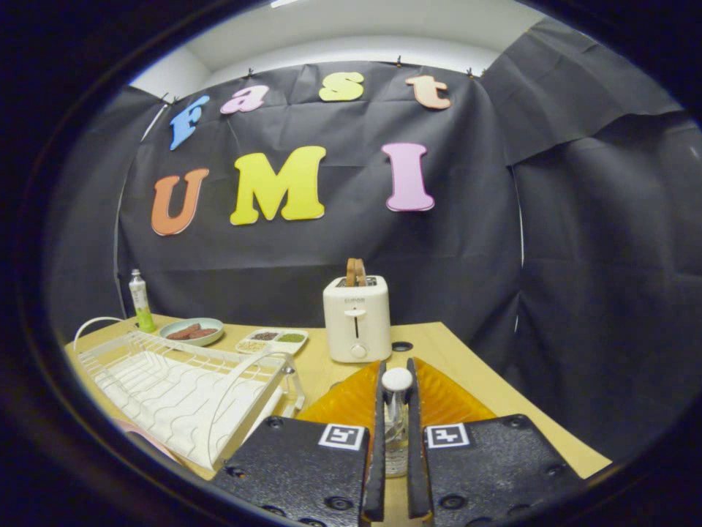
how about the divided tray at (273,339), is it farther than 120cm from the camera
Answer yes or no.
No.

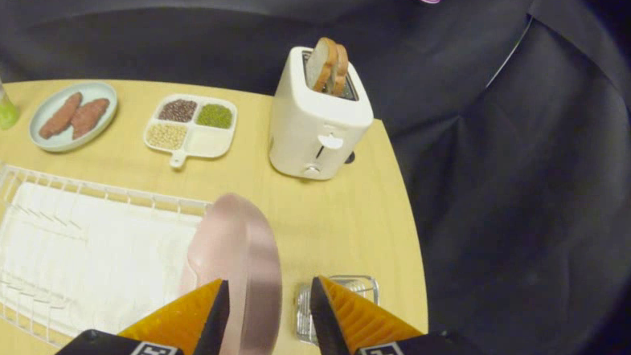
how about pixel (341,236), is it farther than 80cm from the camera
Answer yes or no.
No.

